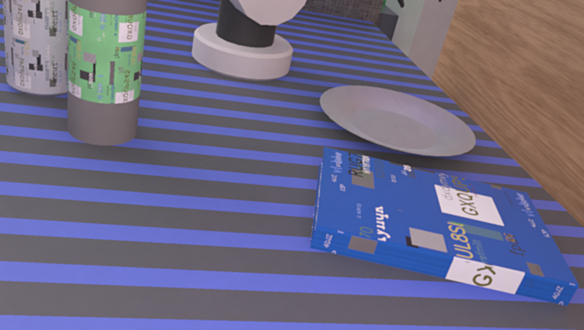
(1) Which one is less deep in the scene, the book at (x=437, y=227) or the plate at (x=397, y=121)? Answer in a sentence.
Solution: The closer one is the book.
(2) please estimate depth for pixel (x=124, y=57)
(Unit: cm) Answer in a sentence.
Solution: The camera is 44.7 centimeters from pixel (x=124, y=57).
(3) Tell me the distance from the viewpoint to pixel (x=423, y=187). (Unit: cm) Tell me briefly.
Solution: Looks like 48.6 centimeters.
(4) depth from camera for pixel (x=197, y=56)
(Unit: cm) Answer in a sentence.
Solution: The camera is 69.6 centimeters from pixel (x=197, y=56).
(5) Give the depth of pixel (x=230, y=61) relative to the camera. (Unit: cm) Tell me briefly.
Solution: 67.2 centimeters from the camera.
(6) Tell me if pixel (x=202, y=8) is nearer to the camera than 200 centimeters.
Solution: yes
(7) What's the depth to pixel (x=260, y=0) (cm)? Tell me briefly.
Solution: Roughly 64.7 centimeters.
